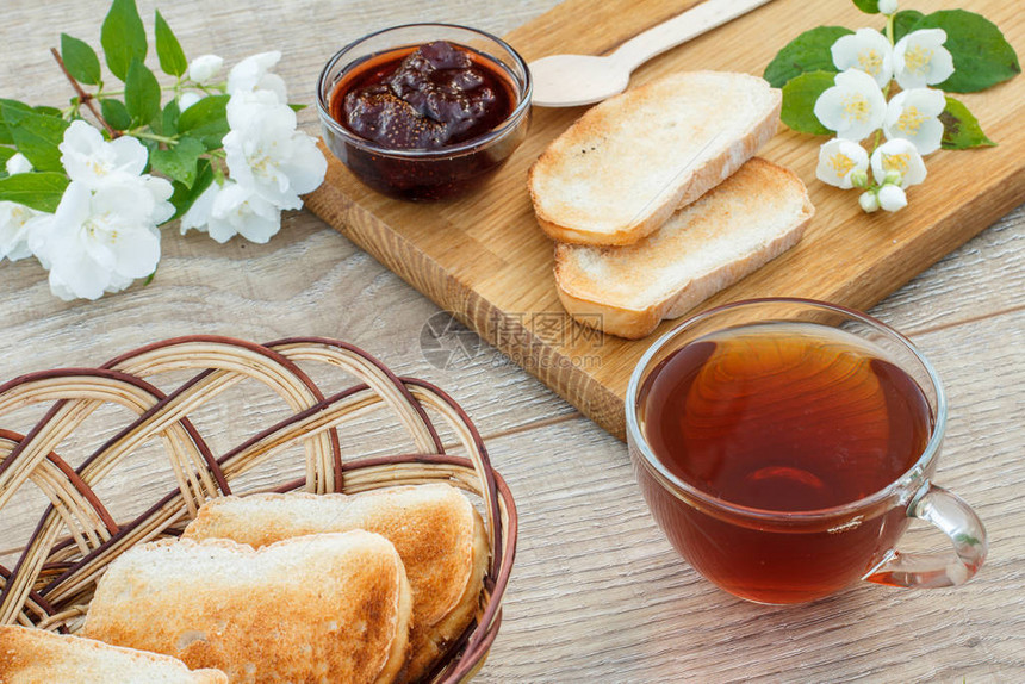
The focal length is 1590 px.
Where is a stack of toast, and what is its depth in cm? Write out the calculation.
Position in the image: (665, 198)
Opposite edges: (558, 286), (780, 105)
Apparent span = sqrt((780 - 558)**2 + (286 - 105)**2) = 286 px
Physical span ~ 10.9 cm
Distance from the camera = focal length * physical span / apparent span = 1590 * 10.9 / 286 = 60.6 cm
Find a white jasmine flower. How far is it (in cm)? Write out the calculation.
Position in the image: (101, 237)
Opposite edges: (49, 271), (171, 192)
Apparent span = sqrt((171 - 49)**2 + (271 - 192)**2) = 145 px
Physical span ~ 5.2 cm
Distance from the camera = focal length * physical span / apparent span = 1590 * 5.2 / 145 = 57.0 cm
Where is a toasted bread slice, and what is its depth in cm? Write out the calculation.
Position in the image: (687, 253)
Opposite edges: (567, 310), (806, 193)
Apparent span = sqrt((806 - 567)**2 + (310 - 193)**2) = 266 px
Physical span ~ 9.8 cm
Distance from the camera = focal length * physical span / apparent span = 1590 * 9.8 / 266 = 58.6 cm
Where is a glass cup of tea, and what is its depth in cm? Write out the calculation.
Position in the image: (794, 452)
Opposite edges: (640, 362), (983, 559)
Apparent span = sqrt((983 - 640)**2 + (559 - 362)**2) = 396 px
Physical span ~ 11.8 cm
Distance from the camera = focal length * physical span / apparent span = 1590 * 11.8 / 396 = 47.4 cm
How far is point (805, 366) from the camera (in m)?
0.495
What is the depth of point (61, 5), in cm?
75.6
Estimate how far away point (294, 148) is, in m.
0.609
